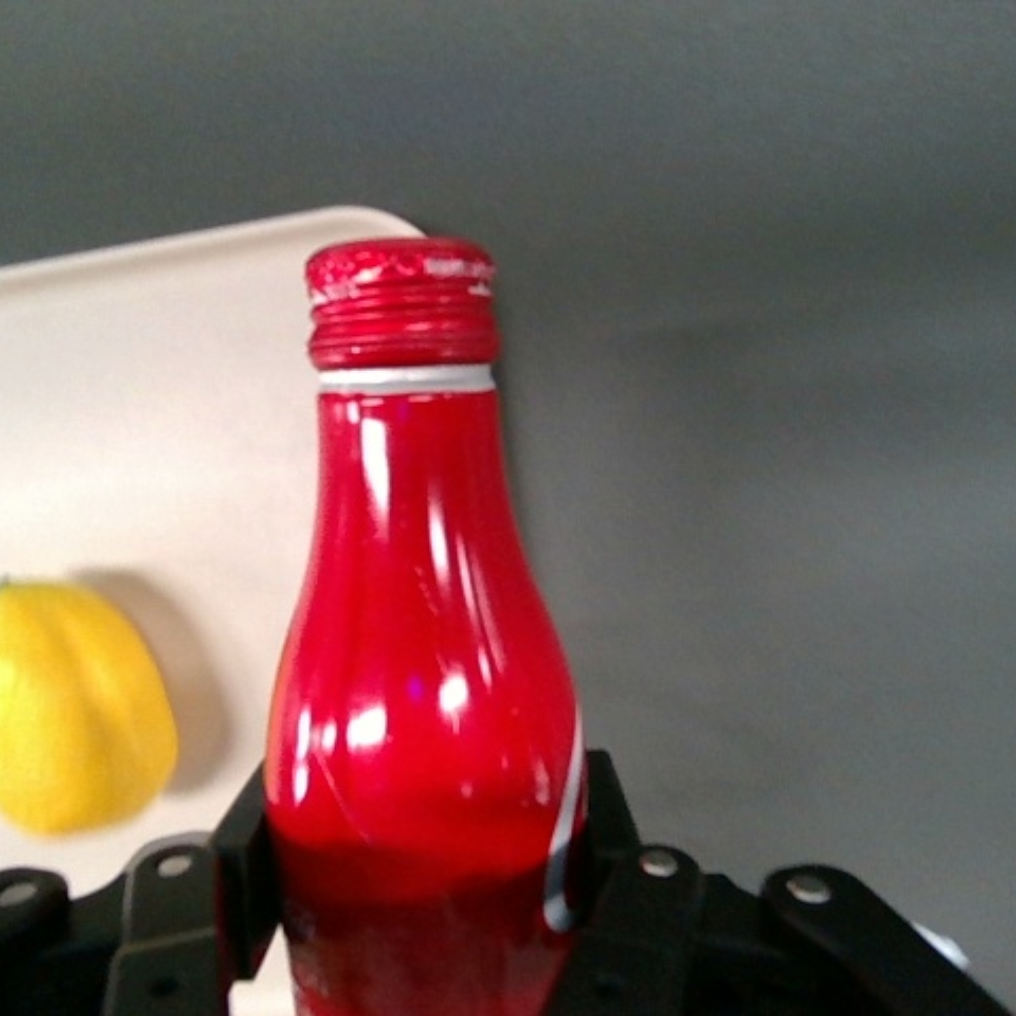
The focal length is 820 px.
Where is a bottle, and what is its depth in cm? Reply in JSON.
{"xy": [424, 777], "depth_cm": 11.0}
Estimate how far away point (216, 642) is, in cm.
26.8
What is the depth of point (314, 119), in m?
0.24
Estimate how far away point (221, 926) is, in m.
0.10
